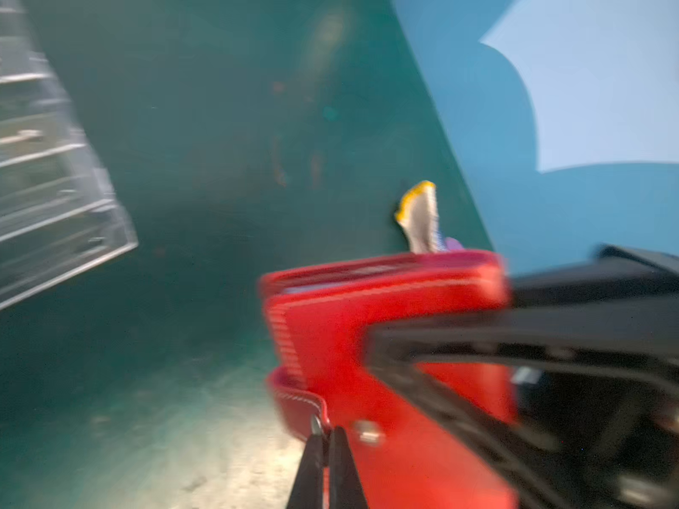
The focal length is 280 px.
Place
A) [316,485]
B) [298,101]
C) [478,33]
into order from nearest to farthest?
[316,485] < [298,101] < [478,33]

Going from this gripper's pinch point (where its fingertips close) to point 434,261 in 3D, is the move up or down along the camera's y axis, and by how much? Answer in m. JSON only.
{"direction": "up", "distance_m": 0.053}

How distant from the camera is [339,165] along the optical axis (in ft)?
1.10

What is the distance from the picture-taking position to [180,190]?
0.23m

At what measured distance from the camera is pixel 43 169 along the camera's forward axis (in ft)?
0.61

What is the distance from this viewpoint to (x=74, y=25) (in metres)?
0.22

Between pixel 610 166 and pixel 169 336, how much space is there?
0.54m

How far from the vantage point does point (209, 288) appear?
22.4cm

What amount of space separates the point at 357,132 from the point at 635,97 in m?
0.33

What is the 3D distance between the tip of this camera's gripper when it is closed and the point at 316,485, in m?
0.03

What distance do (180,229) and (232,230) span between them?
0.04 meters

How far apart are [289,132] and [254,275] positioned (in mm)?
154

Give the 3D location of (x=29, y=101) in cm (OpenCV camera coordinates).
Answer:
(-21.5, -10.0, 19.1)

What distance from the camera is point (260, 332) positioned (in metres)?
0.24

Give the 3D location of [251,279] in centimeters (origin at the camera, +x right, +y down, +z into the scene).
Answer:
(-7.8, 2.1, 24.4)

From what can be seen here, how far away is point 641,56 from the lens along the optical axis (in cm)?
35.7

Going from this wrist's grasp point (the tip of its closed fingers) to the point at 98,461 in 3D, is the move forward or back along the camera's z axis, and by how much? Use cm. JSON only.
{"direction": "forward", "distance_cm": 6.9}

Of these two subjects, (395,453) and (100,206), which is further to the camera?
(100,206)

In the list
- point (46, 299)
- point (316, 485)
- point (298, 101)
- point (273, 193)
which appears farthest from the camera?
point (298, 101)

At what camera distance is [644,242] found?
39.1 cm

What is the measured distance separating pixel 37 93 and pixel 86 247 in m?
0.11

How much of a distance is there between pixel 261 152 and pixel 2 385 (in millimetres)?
241

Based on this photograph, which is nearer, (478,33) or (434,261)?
(434,261)

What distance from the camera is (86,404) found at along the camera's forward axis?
0.17 meters

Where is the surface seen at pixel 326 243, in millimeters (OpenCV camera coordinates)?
(-14, -10, 298)

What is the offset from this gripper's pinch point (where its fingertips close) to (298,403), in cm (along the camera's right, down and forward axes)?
(-1.0, -0.2, 1.3)

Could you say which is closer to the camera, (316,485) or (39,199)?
(316,485)
